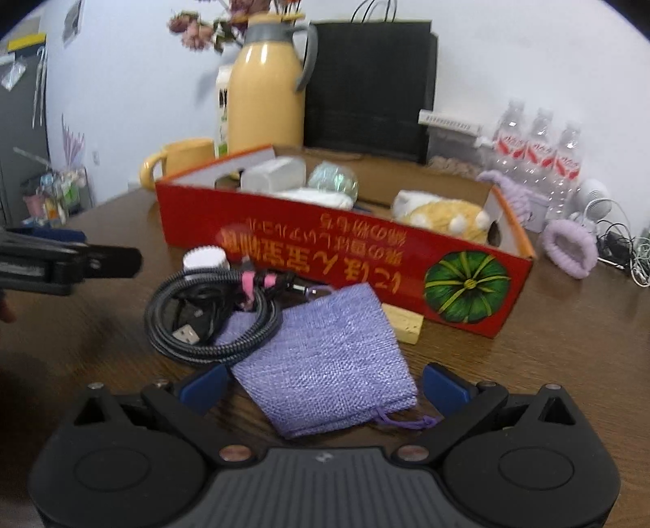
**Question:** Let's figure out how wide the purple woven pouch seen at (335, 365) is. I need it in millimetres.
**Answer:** The purple woven pouch seen at (335, 365): about 86 mm.

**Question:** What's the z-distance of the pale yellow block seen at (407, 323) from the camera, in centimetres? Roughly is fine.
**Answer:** About 20 cm.

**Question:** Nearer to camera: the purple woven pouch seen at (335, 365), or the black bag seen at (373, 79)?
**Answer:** I'd say the purple woven pouch.

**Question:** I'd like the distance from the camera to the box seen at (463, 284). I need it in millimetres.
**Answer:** Approximately 187 mm.

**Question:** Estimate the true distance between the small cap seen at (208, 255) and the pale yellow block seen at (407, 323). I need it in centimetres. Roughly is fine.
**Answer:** roughly 16 cm

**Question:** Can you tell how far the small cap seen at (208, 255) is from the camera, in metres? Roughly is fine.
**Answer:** I'd say 0.23 m.

